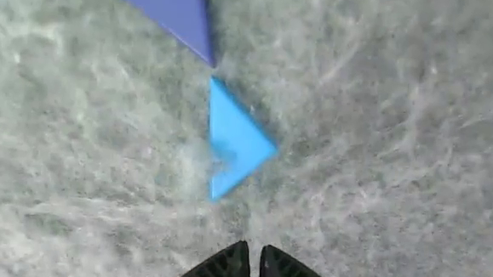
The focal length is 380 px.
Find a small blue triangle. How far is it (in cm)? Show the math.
Position in the image: (239, 143)
Opposite edges: (209, 138), (268, 138)
Span in pixels = 268 - 209 = 59 px
Actual span ≈ 2.2 cm
Depth = focal length · actual span / span in pixels = 380 · 2.2 / 59 = 14.2 cm
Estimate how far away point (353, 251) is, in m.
0.166
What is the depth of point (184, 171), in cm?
15.3
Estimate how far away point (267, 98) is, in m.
0.141
